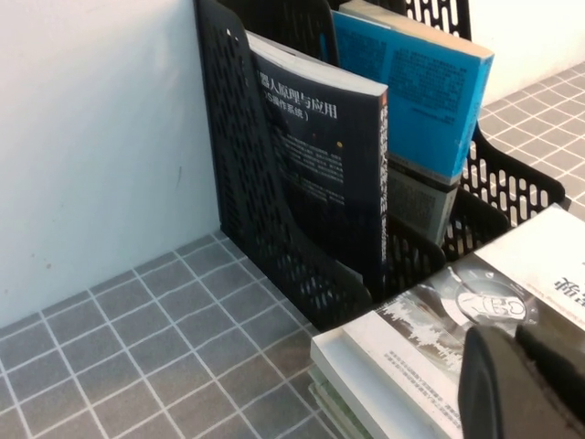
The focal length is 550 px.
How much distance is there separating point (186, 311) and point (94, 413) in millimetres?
129

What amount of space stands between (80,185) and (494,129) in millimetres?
607

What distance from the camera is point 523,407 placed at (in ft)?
0.261

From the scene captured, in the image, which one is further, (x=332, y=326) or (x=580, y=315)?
(x=332, y=326)

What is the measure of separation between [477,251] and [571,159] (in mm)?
376

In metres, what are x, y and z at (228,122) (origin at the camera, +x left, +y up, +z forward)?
(0.058, 0.100, 0.525)

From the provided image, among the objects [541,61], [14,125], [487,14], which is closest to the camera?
[14,125]

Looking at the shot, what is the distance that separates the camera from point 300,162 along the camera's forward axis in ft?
1.546

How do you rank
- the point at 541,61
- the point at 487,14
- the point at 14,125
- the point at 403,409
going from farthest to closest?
the point at 541,61
the point at 487,14
the point at 14,125
the point at 403,409

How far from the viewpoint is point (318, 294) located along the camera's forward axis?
51.2 centimetres

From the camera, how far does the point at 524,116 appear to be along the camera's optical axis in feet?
2.825

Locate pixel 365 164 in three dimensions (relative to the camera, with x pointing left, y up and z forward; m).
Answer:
(-0.058, 0.048, 0.424)

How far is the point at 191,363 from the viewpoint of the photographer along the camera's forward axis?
0.508 m

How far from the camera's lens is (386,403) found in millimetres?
382

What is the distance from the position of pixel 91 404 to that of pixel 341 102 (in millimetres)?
329

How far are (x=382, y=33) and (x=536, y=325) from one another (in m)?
0.273

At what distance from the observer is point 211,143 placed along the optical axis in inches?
22.87

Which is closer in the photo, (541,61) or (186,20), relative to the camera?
(186,20)

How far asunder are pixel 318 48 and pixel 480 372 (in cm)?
45.0

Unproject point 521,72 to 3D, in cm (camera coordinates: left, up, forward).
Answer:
(-38.2, 25.4, 91.6)

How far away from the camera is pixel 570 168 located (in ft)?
2.447

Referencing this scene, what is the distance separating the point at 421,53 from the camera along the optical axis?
1.523 ft
